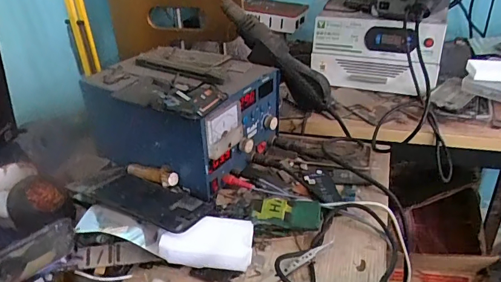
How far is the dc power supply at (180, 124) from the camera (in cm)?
61.3
